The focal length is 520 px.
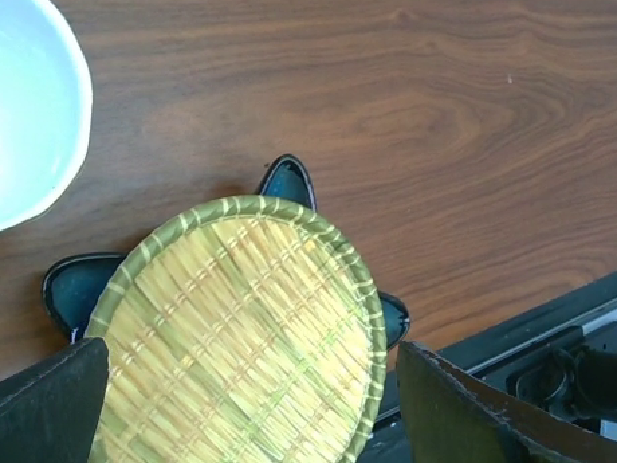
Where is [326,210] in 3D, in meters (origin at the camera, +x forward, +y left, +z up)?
(0.350, -0.011, 0.014)

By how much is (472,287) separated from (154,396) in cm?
29.0

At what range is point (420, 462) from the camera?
0.402 feet

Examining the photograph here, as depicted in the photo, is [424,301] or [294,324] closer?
[294,324]

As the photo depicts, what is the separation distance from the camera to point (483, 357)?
17.62 inches

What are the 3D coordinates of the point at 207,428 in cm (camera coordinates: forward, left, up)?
(25.4, 5.1, -9.9)

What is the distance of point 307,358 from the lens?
0.952ft

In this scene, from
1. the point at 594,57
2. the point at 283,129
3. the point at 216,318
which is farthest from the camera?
the point at 594,57

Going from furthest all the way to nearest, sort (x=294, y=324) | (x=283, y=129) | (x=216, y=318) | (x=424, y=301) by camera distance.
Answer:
(x=424, y=301) > (x=283, y=129) > (x=294, y=324) > (x=216, y=318)

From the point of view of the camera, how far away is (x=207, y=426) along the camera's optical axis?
0.835 ft

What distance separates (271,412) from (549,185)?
36.3 centimetres

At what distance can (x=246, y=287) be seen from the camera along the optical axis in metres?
0.268

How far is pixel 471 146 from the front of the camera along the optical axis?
1.438 ft

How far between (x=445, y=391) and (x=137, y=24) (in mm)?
254

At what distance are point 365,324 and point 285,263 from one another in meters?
0.065

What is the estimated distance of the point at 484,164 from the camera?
1.472 ft

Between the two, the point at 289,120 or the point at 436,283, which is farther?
the point at 436,283

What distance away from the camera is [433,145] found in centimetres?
41.2

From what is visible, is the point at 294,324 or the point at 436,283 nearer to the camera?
the point at 294,324

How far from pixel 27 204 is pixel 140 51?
16.1 cm

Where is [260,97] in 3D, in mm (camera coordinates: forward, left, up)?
(323, 29, 81)

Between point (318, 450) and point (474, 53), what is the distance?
1.099ft

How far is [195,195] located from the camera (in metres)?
0.295
